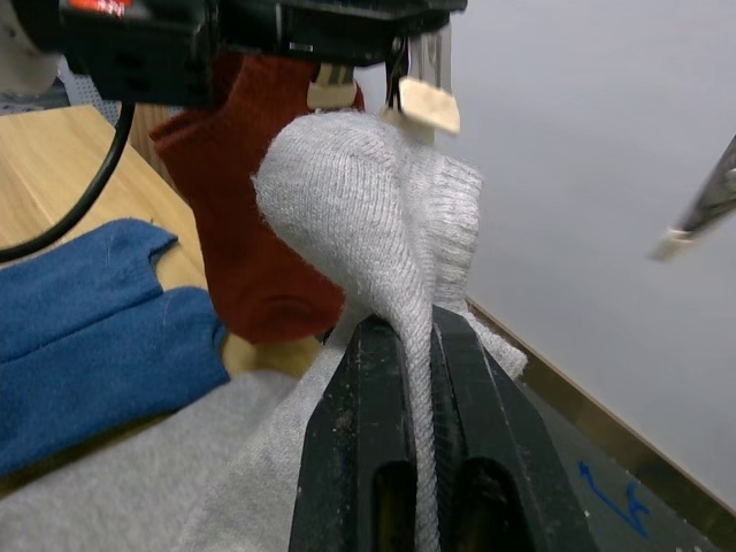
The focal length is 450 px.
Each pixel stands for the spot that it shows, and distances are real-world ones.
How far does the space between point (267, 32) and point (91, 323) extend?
0.252 m

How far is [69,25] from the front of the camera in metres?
0.097

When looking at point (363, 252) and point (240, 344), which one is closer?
point (363, 252)

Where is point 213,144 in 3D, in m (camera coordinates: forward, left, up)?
(0.158, 0.055, 0.046)

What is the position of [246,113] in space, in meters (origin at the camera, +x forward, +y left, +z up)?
(0.150, 0.041, 0.054)

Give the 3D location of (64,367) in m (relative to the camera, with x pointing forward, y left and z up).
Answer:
(0.262, 0.179, -0.055)

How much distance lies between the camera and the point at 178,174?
16.8 centimetres

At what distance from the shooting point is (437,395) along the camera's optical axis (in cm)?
7.1

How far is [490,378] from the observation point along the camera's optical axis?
0.070m

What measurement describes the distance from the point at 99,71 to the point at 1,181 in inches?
14.02

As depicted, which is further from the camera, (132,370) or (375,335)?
(132,370)

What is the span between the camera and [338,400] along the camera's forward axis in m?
0.069

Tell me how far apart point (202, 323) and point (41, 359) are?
92 mm

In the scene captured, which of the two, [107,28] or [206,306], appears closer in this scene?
[107,28]

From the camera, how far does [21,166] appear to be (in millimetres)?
388

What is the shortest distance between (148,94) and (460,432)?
112 mm

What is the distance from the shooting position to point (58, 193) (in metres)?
0.371

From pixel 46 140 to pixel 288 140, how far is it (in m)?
0.446

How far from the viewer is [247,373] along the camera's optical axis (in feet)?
0.932

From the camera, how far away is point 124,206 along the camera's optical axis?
1.243 feet

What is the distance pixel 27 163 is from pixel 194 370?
0.277 metres

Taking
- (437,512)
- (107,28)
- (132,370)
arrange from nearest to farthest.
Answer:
1. (437,512)
2. (107,28)
3. (132,370)

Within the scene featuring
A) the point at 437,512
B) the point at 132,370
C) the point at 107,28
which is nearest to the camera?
the point at 437,512
